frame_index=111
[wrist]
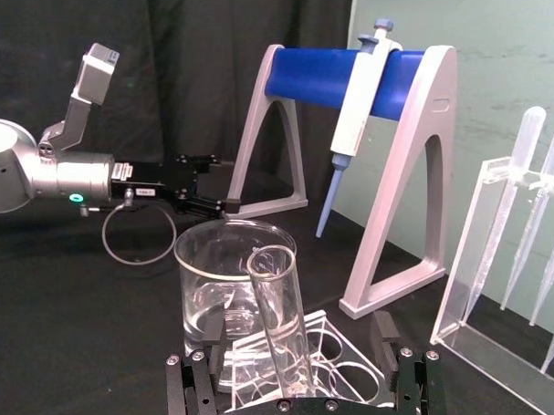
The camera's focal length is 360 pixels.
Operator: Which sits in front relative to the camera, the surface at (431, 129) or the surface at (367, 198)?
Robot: The surface at (431, 129).
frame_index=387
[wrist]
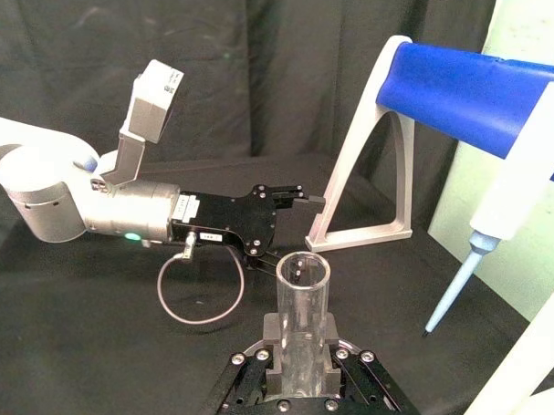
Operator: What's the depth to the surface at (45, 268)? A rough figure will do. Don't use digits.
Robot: Forty-four centimetres.
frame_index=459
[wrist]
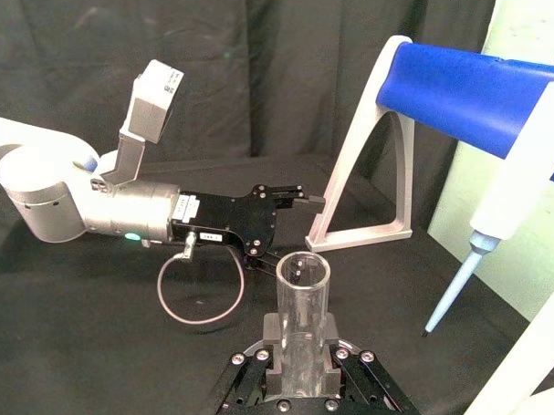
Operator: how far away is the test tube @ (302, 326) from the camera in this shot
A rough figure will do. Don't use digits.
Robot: Thirteen centimetres.
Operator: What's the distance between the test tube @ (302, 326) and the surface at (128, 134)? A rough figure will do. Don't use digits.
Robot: Nineteen centimetres.
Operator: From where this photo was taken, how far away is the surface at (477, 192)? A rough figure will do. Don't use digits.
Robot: Eighty-two centimetres.
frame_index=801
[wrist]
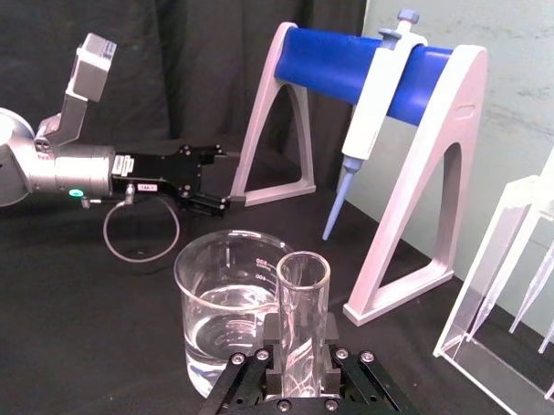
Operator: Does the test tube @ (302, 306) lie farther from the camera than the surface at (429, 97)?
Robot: No.
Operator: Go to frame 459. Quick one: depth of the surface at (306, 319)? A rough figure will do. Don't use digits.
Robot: Thirteen centimetres.
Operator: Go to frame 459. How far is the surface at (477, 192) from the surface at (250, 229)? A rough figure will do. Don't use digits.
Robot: Sixty-nine centimetres.
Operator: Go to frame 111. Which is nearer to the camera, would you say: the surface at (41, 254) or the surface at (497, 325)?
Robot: The surface at (497, 325).
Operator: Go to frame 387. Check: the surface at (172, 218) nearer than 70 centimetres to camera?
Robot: Yes.
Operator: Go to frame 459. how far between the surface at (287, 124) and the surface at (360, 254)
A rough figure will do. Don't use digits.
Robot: Thirty-nine centimetres.
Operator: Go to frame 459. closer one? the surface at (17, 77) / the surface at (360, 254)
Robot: The surface at (360, 254).
